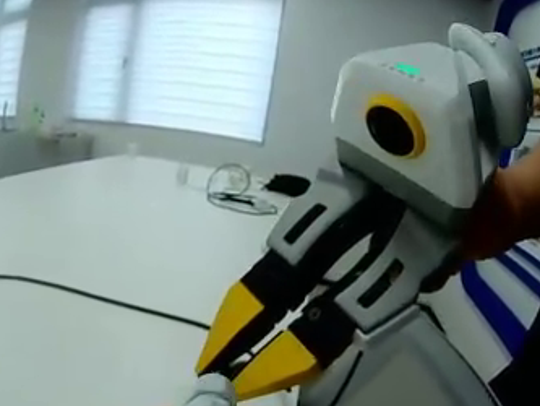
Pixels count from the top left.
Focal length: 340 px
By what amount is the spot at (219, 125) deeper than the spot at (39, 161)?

Approx. 0.96 m

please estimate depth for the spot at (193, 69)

Approx. 2.46 m

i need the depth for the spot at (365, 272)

Approx. 0.15 m

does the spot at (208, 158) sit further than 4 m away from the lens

No

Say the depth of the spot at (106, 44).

Approx. 2.52 m

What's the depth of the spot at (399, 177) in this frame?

Approx. 0.15 m

